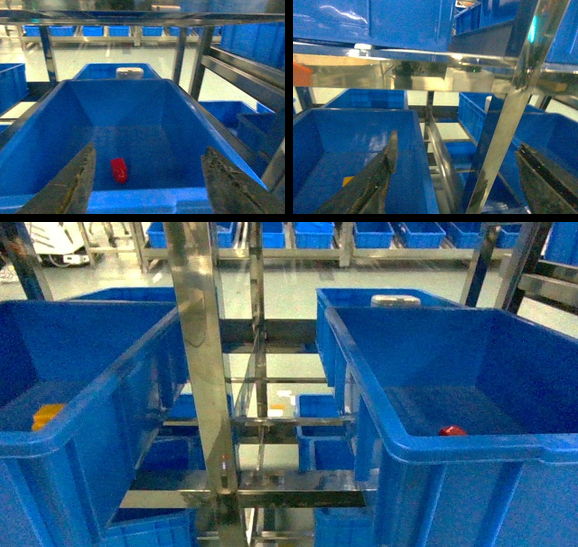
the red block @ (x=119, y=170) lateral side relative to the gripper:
left
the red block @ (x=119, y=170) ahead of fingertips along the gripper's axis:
24.5cm
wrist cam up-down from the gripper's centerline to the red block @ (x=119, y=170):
down: 29.1cm
